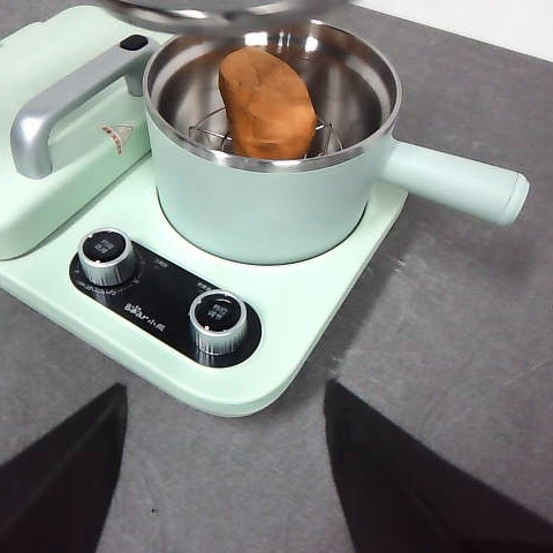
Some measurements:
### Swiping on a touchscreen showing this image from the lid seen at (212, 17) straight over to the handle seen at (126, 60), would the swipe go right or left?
Left

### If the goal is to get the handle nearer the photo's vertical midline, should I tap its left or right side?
Left

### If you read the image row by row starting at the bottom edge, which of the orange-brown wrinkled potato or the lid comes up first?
The orange-brown wrinkled potato

